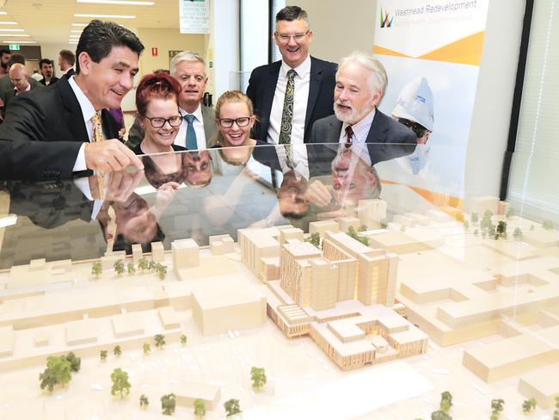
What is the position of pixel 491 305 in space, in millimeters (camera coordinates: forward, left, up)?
(2381, -990, -444)

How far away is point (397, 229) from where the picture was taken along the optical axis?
10.5 feet

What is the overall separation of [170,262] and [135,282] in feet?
0.82

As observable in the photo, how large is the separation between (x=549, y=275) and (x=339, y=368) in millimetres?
1308

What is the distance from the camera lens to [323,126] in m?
4.35

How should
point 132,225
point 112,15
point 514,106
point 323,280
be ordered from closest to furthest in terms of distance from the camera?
point 323,280, point 132,225, point 514,106, point 112,15

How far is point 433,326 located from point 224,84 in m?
12.2

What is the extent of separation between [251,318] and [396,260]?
2.48 feet

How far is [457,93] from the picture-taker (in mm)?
4824

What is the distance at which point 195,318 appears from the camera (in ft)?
7.69

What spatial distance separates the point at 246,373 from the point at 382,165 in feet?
6.97

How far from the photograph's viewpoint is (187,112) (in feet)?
15.0

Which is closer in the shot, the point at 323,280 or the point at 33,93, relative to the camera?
the point at 323,280

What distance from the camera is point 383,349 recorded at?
2100 mm

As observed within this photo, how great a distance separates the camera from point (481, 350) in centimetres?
207

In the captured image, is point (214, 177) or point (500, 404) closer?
point (500, 404)

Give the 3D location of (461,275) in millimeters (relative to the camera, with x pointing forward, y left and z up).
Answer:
(2678, -955, -345)

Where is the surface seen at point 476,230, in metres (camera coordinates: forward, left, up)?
(3.21, -1.24, -0.13)

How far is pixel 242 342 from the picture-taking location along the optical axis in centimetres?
220

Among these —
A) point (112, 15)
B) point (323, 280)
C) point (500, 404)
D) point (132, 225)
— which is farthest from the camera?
point (112, 15)

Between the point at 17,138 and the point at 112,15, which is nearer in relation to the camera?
the point at 17,138

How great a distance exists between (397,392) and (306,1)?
7601mm

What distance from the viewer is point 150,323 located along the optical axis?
2240 millimetres
